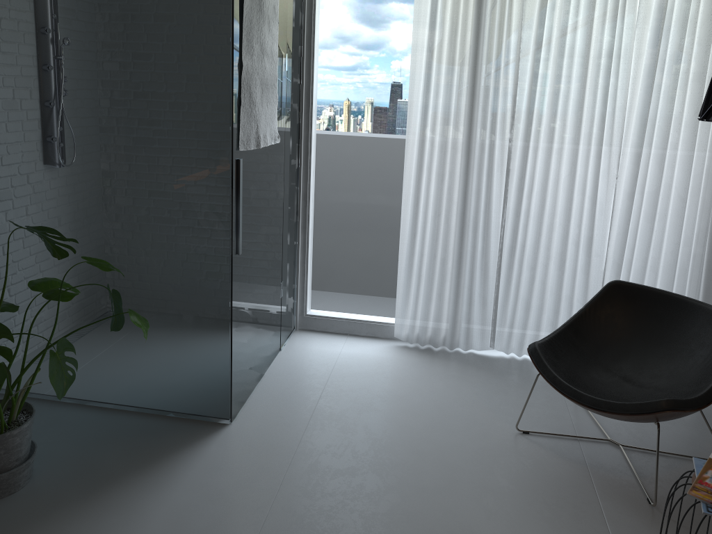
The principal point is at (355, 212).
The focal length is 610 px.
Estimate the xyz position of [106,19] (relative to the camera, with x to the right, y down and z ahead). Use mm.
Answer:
(-1082, -833, 2658)

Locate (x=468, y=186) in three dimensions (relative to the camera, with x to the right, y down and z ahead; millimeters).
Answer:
(667, -151, 3647)

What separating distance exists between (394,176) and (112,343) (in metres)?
1.88

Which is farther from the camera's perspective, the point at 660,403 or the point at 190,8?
the point at 190,8

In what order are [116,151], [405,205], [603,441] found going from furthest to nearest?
[405,205]
[603,441]
[116,151]

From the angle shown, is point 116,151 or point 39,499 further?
point 116,151

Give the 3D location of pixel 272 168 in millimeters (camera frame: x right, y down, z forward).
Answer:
(-450, -234, 3295)

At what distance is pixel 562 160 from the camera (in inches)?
140

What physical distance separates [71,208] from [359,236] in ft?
5.76

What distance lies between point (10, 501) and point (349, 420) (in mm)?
1458

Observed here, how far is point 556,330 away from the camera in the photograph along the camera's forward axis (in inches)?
122

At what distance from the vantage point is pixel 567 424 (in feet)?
10.1

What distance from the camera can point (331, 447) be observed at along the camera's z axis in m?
2.80

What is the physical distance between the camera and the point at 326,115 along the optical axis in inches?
152

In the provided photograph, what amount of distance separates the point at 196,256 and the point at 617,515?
2059 millimetres

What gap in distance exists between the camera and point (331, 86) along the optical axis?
381cm

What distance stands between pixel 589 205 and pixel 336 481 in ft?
6.93

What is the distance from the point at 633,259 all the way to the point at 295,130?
2.15m

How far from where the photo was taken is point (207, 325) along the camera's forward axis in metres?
2.87

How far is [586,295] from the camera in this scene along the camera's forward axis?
3.65m

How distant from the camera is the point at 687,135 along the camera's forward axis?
342cm

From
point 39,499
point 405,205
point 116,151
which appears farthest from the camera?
point 405,205

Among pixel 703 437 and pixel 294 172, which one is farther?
pixel 294 172
